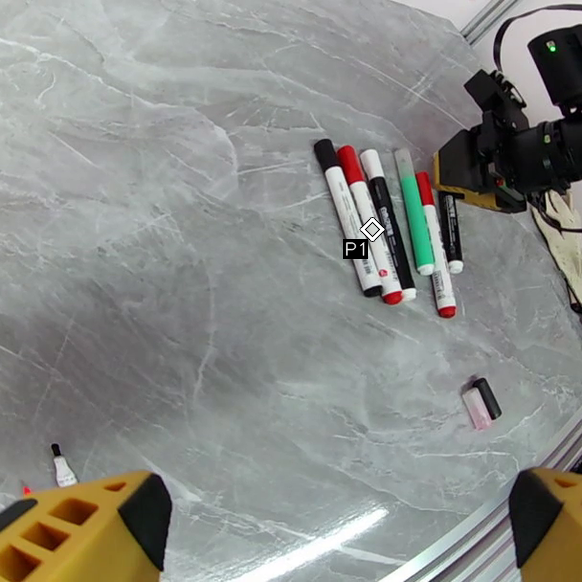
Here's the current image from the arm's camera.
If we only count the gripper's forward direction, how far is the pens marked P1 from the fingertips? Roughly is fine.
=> 10 inches
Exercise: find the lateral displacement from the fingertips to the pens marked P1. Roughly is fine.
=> right: 1 inch
